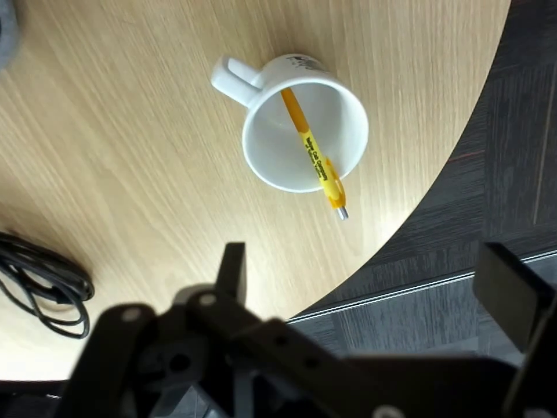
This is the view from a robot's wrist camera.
Prompt: is the bench at pixel (137, 186) behind the mug cup at pixel (279, 143) depth-wise
Answer in JSON.
Response: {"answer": true}

Prompt: Give me the depth of the pen at pixel (313, 152). Report lengths in inches. Answer in JSON.
Response: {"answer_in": 13.3}

Prompt: Work out how far point (468, 352) is from the pen at pixel (313, 152). Report lengths in inches. Answer in JSON.
Response: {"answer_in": 82.4}

Prompt: What distance is point (409, 258) from the camera at in inches? Answer in JSON.
Response: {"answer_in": 63.8}

Prompt: Point (310, 320) is how far from the camera in inches? Answer in JSON.
Response: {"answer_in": 70.6}

Prompt: i need the depth for point (179, 271)
Report lengths in inches. Answer in JSON.
Response: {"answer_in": 19.9}

Prompt: How far does point (468, 352) lie from the point of view of this shot in inches? Answer in JSON.
Response: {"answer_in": 81.7}

Prompt: How far is point (249, 399) to the bench at pixel (137, 186) in inches? Answer in JSON.
Response: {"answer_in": 14.4}

